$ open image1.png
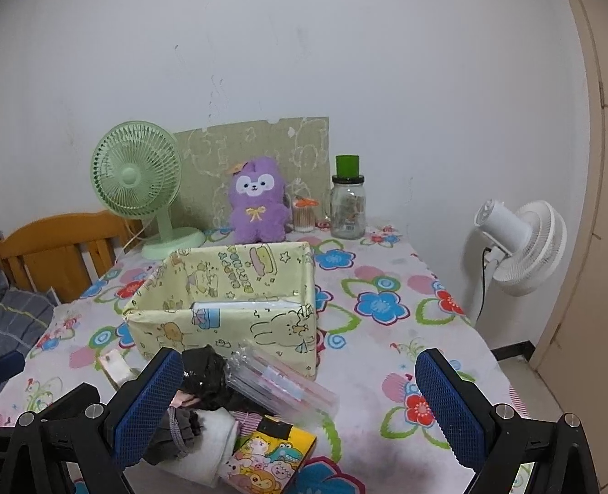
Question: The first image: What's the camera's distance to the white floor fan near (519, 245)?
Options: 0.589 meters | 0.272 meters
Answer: 0.589 meters

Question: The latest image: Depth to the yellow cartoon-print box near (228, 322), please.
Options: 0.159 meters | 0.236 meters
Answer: 0.236 meters

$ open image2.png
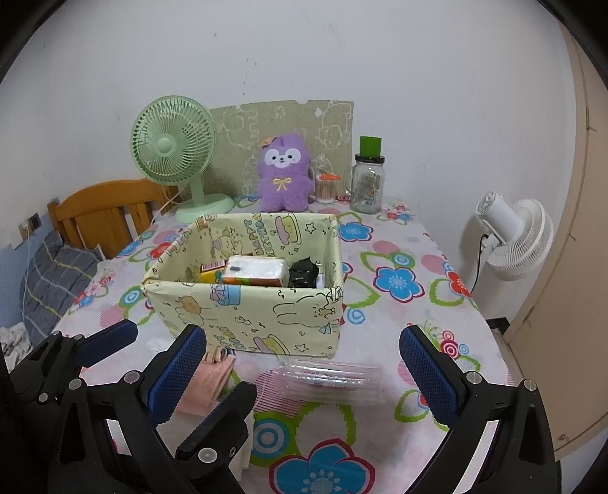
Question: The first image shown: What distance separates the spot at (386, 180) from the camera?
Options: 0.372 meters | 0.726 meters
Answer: 0.726 meters

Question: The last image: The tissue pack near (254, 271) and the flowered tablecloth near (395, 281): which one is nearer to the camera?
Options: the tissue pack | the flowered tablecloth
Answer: the tissue pack

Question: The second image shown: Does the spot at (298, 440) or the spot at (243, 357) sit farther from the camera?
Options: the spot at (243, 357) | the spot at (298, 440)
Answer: the spot at (243, 357)

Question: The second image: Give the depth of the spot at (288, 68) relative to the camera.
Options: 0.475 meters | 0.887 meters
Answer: 0.475 meters

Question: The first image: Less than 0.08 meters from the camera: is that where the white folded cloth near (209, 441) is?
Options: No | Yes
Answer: No

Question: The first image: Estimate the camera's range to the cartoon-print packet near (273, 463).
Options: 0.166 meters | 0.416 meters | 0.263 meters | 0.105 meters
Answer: 0.166 meters

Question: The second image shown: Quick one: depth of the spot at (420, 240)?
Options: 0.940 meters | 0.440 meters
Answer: 0.440 meters

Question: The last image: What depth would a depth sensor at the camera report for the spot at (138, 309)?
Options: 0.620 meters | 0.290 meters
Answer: 0.290 meters

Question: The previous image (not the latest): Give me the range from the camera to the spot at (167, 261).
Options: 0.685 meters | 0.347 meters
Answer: 0.347 meters

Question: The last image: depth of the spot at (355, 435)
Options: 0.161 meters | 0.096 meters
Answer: 0.161 meters

